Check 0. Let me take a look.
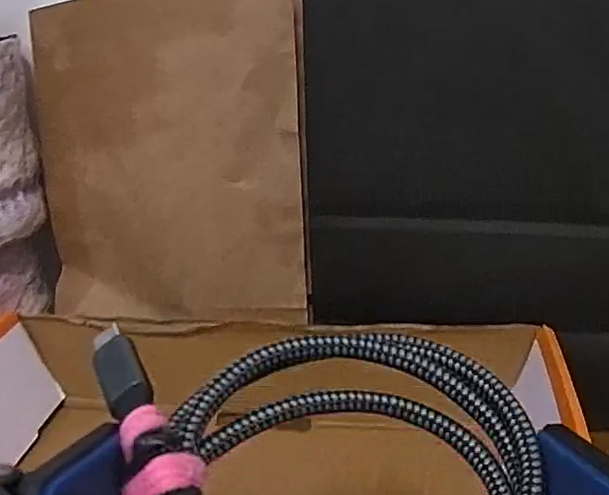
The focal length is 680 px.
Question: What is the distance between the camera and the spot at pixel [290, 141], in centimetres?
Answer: 42.4 cm

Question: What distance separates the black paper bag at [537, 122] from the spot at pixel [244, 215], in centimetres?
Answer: 19.1 cm

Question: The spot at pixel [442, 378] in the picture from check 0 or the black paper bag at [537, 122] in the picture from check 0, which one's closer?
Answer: the spot at pixel [442, 378] in the picture from check 0

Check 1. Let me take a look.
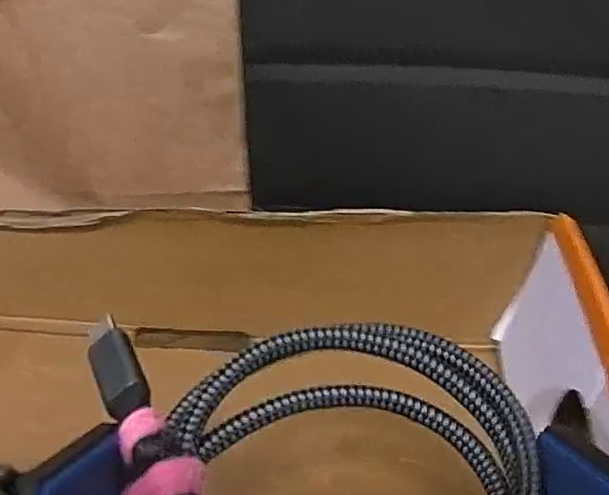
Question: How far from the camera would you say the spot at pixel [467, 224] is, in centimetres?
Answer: 27.3 cm

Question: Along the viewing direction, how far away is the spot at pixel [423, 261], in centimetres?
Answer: 28.4 cm

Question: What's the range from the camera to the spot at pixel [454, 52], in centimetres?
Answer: 25.6 cm

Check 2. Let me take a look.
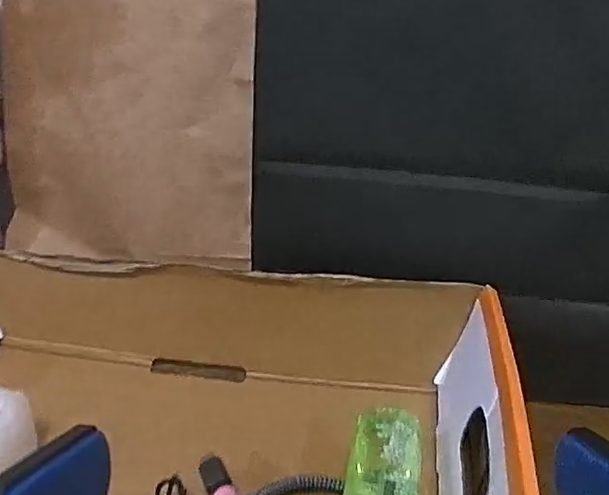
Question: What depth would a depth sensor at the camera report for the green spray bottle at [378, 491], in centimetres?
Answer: 25.7 cm

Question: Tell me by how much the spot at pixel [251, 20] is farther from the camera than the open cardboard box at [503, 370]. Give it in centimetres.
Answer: 12.7 cm

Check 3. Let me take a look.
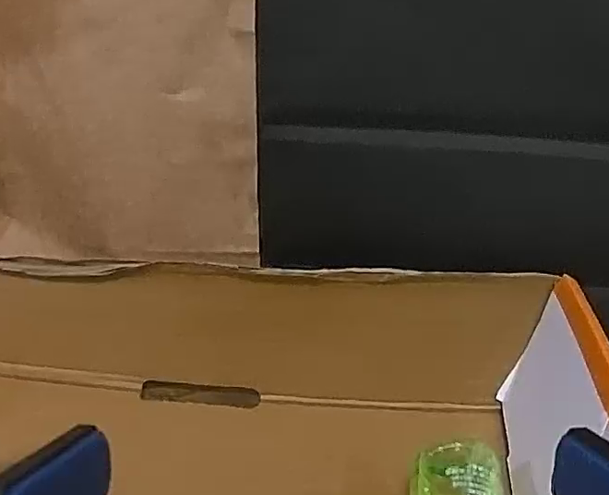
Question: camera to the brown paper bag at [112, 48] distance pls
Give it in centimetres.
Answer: 34.0 cm

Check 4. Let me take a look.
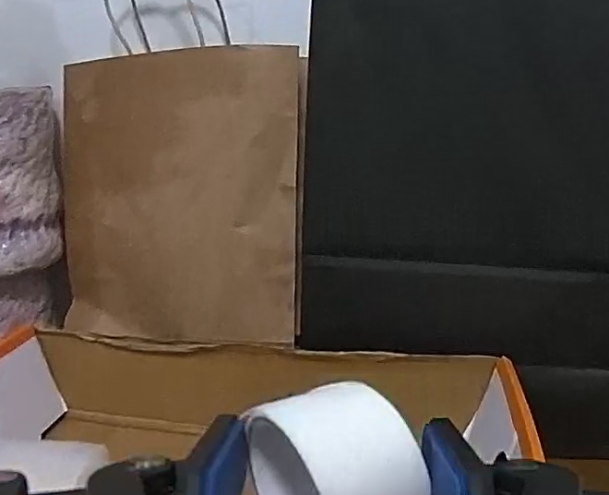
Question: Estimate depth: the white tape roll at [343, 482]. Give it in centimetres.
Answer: 12.5 cm

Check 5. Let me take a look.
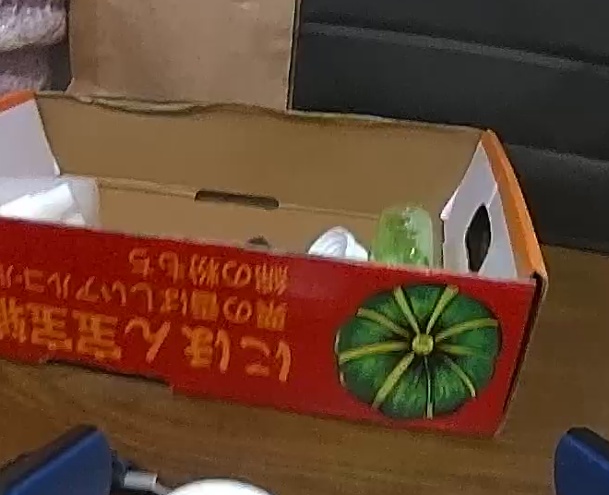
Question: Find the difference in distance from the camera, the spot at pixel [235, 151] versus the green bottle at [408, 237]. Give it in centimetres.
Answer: 12.7 cm

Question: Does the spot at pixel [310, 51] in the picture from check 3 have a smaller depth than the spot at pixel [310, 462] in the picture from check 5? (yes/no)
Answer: no

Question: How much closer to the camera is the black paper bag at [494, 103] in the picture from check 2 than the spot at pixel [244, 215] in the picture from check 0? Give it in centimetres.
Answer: 9.7 cm

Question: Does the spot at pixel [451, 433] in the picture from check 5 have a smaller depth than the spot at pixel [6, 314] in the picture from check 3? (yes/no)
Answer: yes

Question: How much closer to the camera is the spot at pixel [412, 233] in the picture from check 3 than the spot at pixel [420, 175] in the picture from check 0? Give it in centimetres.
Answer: 6.7 cm

